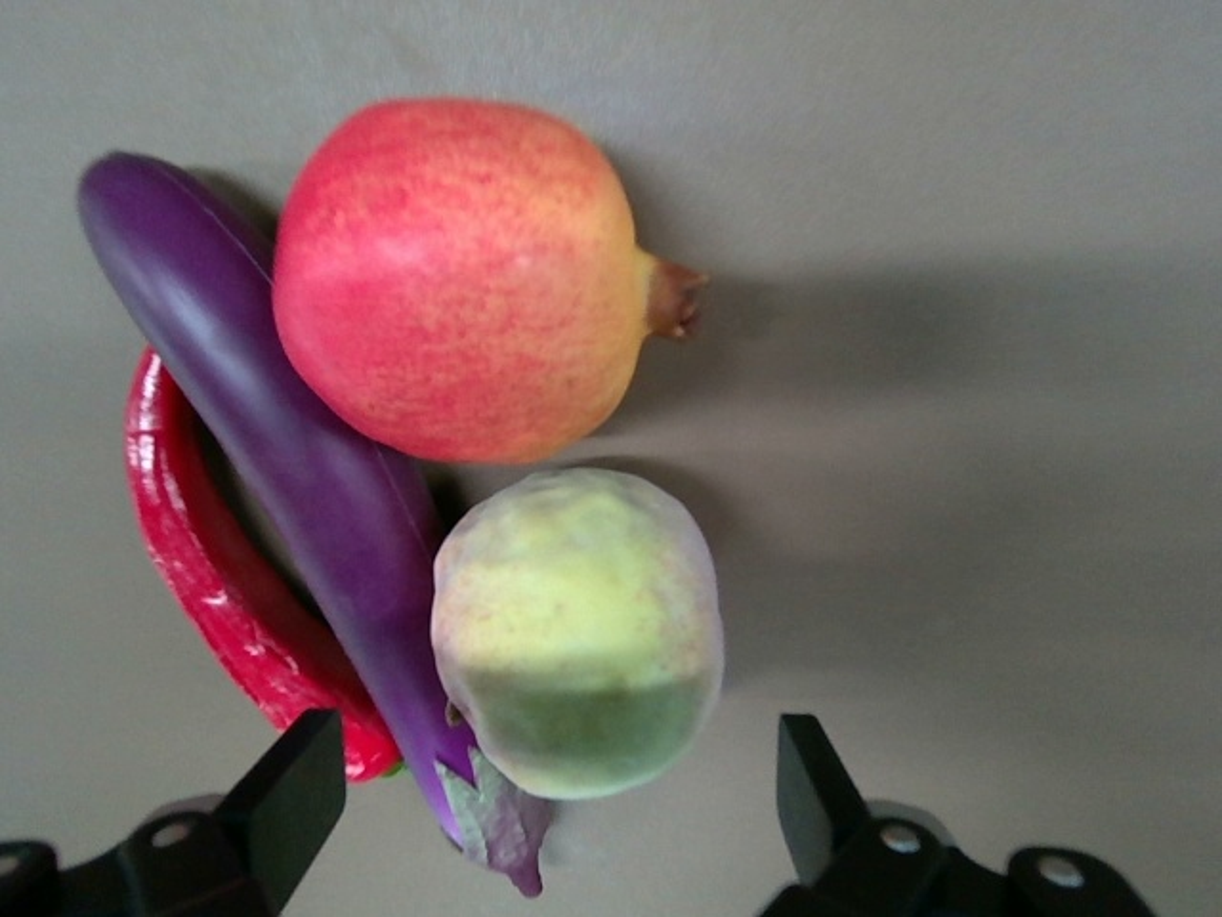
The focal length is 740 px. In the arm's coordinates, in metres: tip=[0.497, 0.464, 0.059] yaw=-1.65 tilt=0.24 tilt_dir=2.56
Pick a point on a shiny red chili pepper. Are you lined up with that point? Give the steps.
Shiny red chili pepper: pixel (201, 554)
Going straight down, the gripper lands at: (567, 730)
Error right in the picture ≈ -0.107 m
Error up in the picture ≈ 0.023 m
Picture right, in the arm's axes = (cos(yaw), sin(yaw)) = (cos(-1.65), sin(-1.65)) = (-0.079, -0.997)
Picture up, in the arm's axes = (-sin(yaw), cos(yaw)) = (0.997, -0.079)
Move = error right · picture right + error up · picture up = -0.107 · (-0.079, -0.997) + 0.023 · (0.997, -0.079) = (0.031, 0.105) m
Goal = tip + move = (0.497, 0.464) + (0.031, 0.105) = (0.528, 0.569) m
Distance to move = √(0.031² + 0.105²) = 0.109 m
Lined up (within 0.02 m)? 0.109 ≥ 0.02, so no
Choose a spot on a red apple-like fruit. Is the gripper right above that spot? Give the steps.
Red apple-like fruit: pixel (461, 277)
Going straight down, the gripper lands at: (567, 730)
Error right in the picture ≈ -0.014 m
Error up in the picture ≈ 0.099 m
Picture right, in the arm's axes = (cos(yaw), sin(yaw)) = (cos(-1.65), sin(-1.65)) = (-0.079, -0.997)
Picture up, in the arm's axes = (-sin(yaw), cos(yaw)) = (0.997, -0.079)
Move = error right · picture right + error up · picture up = -0.014 · (-0.079, -0.997) + 0.099 · (0.997, -0.079) = (0.100, 0.006) m
Goal = tip + move = (0.497, 0.464) + (0.100, 0.006) = (0.597, 0.470) m
Distance to move = √(0.100² + 0.006²) = 0.100 m
Lined up (within 0.02 m)? 0.100 ≥ 0.02, so no
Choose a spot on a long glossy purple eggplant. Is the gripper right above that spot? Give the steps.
Long glossy purple eggplant: pixel (308, 461)
Going straight down, the gripper lands at: (567, 730)
Error right in the picture ≈ -0.064 m
Error up in the picture ≈ 0.054 m
Picture right, in the arm's axes = (cos(yaw), sin(yaw)) = (cos(-1.65), sin(-1.65)) = (-0.079, -0.997)
Picture up, in the arm's axes = (-sin(yaw), cos(yaw)) = (0.997, -0.079)
Move = error right · picture right + error up · picture up = -0.064 · (-0.079, -0.997) + 0.054 · (0.997, -0.079) = (0.059, 0.060) m
Goal = tip + move = (0.497, 0.464) + (0.059, 0.060) = (0.556, 0.524) m
Distance to move = √(0.059² + 0.060²) = 0.084 m
Lined up (within 0.02 m)? 0.084 ≥ 0.02, so no
